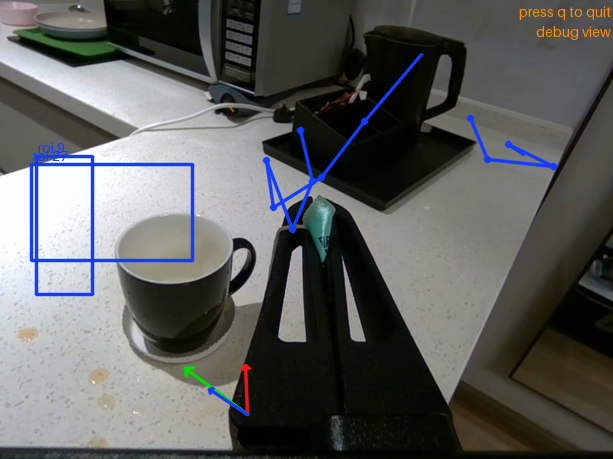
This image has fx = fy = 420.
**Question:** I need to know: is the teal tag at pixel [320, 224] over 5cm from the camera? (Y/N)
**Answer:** Y

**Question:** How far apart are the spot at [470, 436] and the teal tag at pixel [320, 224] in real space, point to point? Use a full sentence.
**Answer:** Measured in 3D, the distance from the spot at [470, 436] to the teal tag at pixel [320, 224] is 134.3cm.

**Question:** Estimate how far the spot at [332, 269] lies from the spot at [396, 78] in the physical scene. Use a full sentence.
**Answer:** In the real scene, the spot at [396, 78] and the spot at [332, 269] are separated by 69.8cm, point to point.

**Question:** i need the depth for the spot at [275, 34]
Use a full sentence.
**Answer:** Looking through the camera, the spot at [275, 34] is about 79.3cm away.

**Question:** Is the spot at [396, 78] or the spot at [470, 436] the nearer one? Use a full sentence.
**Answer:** Between the spot at [470, 436] and the spot at [396, 78], the nearer to the camera turns out to be the spot at [396, 78].

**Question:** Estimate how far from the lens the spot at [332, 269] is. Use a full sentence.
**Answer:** Along the camera's viewing axis, the spot at [332, 269] is 10.3cm out.

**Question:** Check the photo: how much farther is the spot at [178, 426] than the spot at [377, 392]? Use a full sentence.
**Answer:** The depth offset of the spot at [178, 426] relative to the spot at [377, 392] is 23.6cm.

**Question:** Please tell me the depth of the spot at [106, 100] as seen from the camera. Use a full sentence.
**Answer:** The distance between the lens and the spot at [106, 100] is 80.6cm.

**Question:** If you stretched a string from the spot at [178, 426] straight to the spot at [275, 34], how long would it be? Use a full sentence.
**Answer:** The distance separating the spot at [178, 426] and the spot at [275, 34] is roughly 71.1cm.

